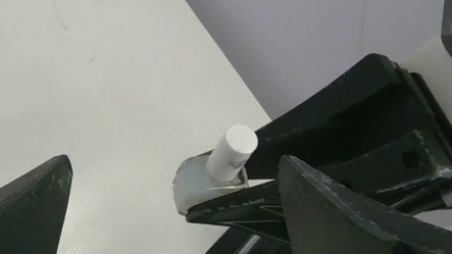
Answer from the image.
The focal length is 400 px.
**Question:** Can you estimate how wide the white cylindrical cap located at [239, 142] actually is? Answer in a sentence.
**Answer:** From the image, the width of the white cylindrical cap located at [239, 142] is estimated at 1.5 centimeters.

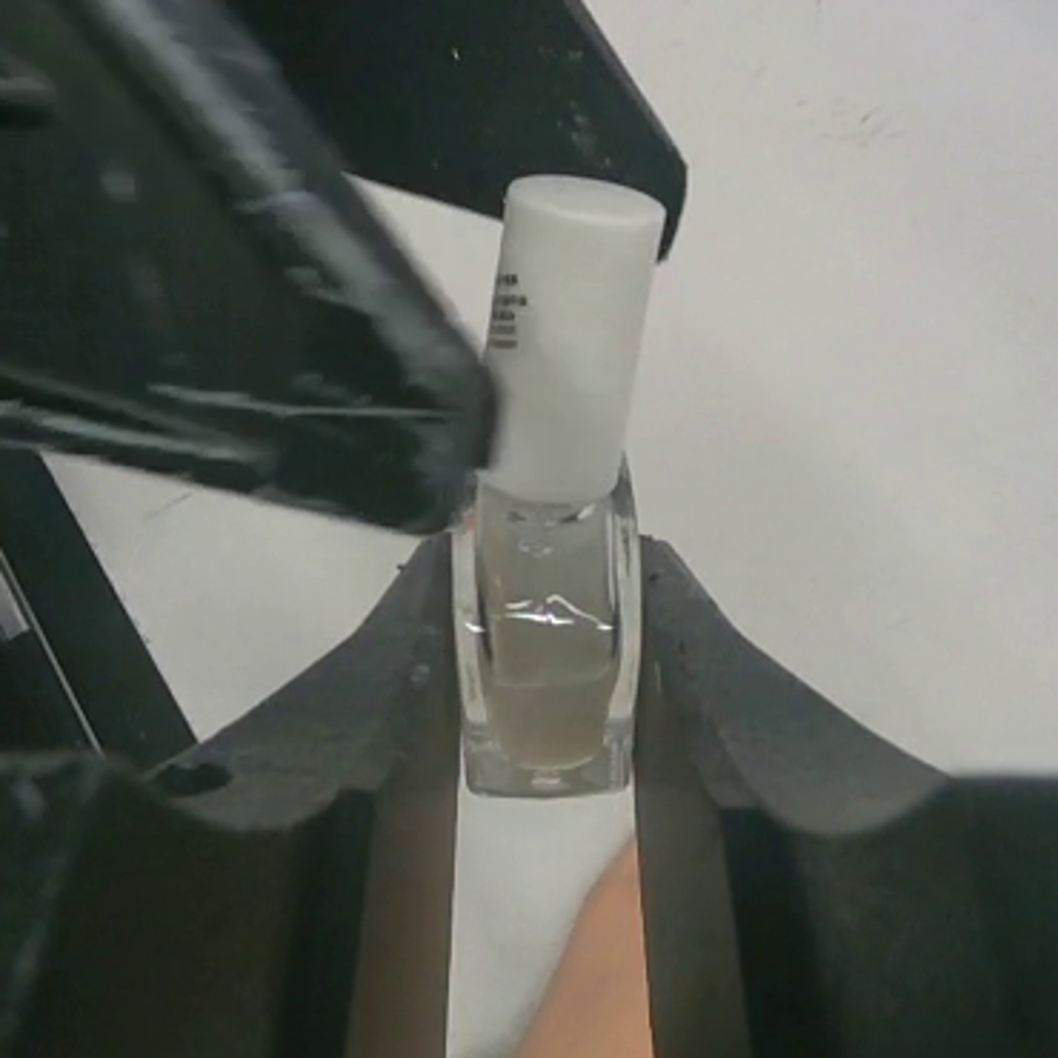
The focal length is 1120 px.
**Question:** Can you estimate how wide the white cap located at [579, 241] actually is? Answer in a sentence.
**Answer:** From the image, the width of the white cap located at [579, 241] is estimated at 1.5 centimeters.

